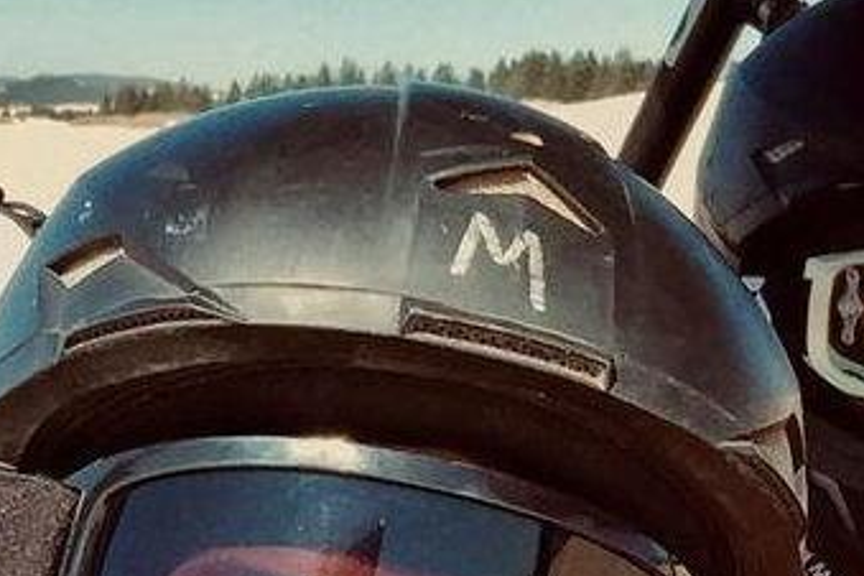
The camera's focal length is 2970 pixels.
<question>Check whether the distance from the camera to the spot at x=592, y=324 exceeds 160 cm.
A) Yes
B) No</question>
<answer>B</answer>
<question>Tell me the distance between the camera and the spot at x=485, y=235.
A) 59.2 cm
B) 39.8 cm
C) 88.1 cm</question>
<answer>C</answer>
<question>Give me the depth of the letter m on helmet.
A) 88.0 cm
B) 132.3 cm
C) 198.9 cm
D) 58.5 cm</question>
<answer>A</answer>
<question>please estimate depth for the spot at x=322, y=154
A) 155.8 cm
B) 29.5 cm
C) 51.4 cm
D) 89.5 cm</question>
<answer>D</answer>
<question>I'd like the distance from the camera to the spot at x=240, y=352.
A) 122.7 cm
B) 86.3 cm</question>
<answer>B</answer>
